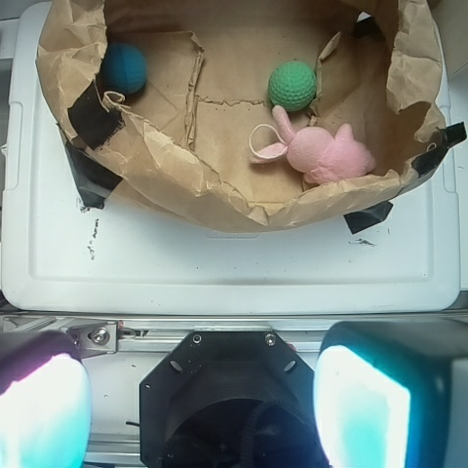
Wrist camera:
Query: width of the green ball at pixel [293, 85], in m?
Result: It measures about 0.040 metres.
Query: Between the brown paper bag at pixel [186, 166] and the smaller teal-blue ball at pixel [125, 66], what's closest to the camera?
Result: The brown paper bag is closest.
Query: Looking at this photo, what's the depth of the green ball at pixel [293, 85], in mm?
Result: Estimated at 262 millimetres.
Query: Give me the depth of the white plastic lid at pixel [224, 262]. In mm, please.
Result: Maybe 286 millimetres.
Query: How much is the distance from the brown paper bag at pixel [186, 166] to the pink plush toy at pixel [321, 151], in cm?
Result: It's about 14.7 centimetres.
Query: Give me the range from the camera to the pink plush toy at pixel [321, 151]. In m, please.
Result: 0.261 metres from the camera.
